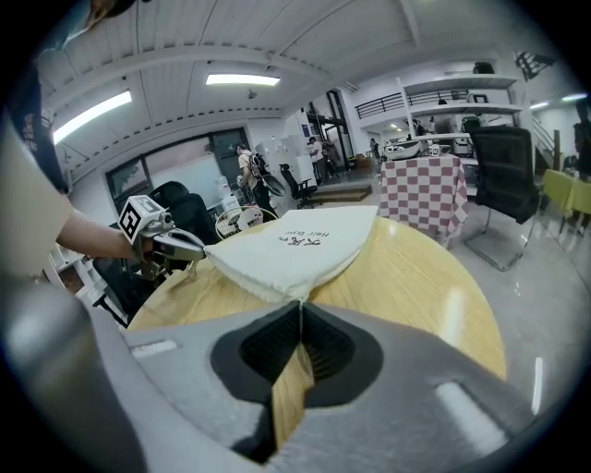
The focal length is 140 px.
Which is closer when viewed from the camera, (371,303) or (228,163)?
(371,303)

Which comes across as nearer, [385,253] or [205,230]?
[385,253]

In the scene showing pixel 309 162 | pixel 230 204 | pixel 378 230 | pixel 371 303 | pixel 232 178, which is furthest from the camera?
pixel 309 162

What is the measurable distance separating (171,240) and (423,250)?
404 mm

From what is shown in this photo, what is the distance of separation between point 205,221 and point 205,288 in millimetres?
907

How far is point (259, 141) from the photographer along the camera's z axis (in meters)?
3.292

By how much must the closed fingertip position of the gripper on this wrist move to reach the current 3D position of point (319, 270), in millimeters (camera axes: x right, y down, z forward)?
(31, -11, 47)

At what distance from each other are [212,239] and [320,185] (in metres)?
3.747

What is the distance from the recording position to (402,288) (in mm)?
120

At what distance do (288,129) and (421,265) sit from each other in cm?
486.3

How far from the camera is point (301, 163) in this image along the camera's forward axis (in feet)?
12.106

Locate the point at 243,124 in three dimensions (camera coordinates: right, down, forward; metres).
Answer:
(-1.480, -2.883, 3.015)

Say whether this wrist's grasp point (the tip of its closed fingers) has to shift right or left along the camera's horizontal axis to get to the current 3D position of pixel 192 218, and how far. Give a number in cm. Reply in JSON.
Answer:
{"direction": "left", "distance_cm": 76.9}

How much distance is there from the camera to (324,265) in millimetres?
157

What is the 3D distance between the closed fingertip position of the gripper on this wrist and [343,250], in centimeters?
9.6

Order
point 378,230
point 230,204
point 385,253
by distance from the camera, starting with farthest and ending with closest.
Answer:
point 230,204 → point 378,230 → point 385,253

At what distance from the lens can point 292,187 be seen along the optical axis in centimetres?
305.9

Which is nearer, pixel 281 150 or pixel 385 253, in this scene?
pixel 385 253

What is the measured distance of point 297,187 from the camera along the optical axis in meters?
3.118

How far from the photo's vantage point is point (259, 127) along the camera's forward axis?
321.7cm

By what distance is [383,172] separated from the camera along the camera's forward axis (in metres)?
1.026

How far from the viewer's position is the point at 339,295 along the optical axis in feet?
0.465

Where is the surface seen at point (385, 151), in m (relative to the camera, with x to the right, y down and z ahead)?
(0.761, -0.720, 1.012)

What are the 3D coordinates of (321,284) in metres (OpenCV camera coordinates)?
(0.025, 0.057, 0.149)

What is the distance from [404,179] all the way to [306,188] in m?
2.272

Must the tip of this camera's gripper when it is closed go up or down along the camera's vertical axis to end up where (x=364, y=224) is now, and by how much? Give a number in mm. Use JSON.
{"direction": "up", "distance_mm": 68}

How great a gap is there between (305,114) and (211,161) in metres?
3.511
